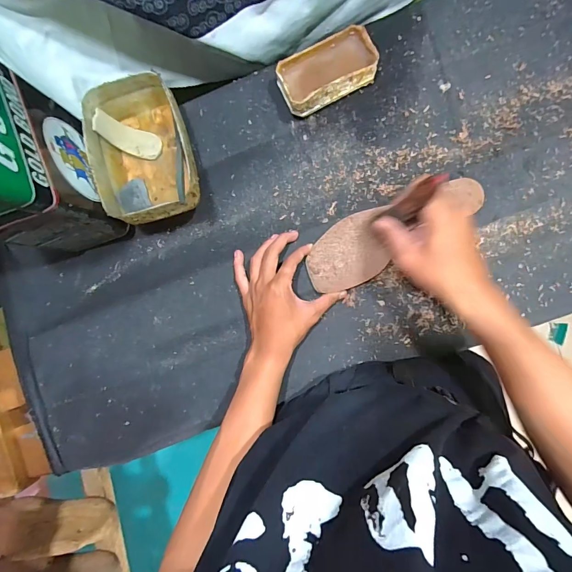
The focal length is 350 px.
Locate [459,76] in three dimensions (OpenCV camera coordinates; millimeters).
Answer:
(239, -288, 481)

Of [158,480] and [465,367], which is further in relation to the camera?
[158,480]

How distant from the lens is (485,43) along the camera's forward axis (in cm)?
47.2

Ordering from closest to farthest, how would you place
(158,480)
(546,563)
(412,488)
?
(546,563) → (412,488) → (158,480)

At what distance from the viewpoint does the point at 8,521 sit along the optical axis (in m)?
0.521

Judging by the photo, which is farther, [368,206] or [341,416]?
[368,206]

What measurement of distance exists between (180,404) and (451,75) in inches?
23.23

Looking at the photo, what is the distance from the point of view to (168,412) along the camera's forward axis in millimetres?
501

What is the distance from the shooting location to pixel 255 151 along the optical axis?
503 millimetres

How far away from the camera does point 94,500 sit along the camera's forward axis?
1.691 ft

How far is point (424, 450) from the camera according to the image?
258 mm

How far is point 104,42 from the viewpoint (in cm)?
59.3

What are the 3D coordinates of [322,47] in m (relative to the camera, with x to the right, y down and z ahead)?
(0.047, -0.309, 0.454)

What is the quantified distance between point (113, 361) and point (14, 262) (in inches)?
8.27

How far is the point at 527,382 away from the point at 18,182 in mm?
497

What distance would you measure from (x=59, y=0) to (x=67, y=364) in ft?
1.764

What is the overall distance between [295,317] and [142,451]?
304 mm

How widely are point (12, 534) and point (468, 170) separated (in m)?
0.830

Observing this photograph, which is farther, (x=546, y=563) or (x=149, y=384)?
(x=149, y=384)

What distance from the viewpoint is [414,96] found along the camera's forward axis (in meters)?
0.489

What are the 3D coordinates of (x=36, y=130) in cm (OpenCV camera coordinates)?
(-26.4, -16.6, 37.2)

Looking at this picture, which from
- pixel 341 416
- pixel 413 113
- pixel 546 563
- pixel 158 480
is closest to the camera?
pixel 546 563

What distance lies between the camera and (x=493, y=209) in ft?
1.522
